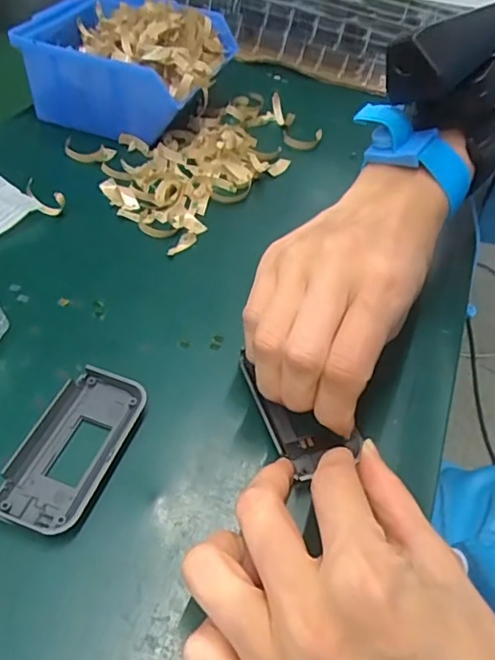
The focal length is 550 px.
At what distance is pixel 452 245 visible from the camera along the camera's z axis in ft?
1.167

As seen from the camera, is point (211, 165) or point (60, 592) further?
point (211, 165)

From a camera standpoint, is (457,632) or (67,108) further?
(67,108)

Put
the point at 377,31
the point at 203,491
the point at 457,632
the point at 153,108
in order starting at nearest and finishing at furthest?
the point at 457,632, the point at 203,491, the point at 153,108, the point at 377,31

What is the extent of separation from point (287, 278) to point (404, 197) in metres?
0.078

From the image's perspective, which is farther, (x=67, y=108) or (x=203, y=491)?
(x=67, y=108)

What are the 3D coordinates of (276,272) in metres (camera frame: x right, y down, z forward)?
(0.013, -0.026, 0.245)

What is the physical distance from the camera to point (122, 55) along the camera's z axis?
39.4cm

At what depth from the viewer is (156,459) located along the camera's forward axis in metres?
0.242

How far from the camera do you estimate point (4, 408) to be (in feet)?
0.832

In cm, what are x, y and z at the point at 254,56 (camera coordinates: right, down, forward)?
(0.7, -26.8, 53.4)

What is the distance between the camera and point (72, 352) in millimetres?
278

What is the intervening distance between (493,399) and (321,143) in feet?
3.053

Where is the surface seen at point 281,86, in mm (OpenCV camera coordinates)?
(31, -223, 499)

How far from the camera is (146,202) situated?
36.2 cm

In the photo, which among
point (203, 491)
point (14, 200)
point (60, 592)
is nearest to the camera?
point (60, 592)

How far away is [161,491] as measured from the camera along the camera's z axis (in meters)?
0.233

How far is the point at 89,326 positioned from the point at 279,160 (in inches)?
8.13

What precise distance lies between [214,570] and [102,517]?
66 millimetres

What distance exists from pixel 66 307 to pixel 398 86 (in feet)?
0.666

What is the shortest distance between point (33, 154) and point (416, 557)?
0.359 meters

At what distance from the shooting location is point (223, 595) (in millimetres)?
174

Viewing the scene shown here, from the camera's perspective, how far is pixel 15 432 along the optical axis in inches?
9.62
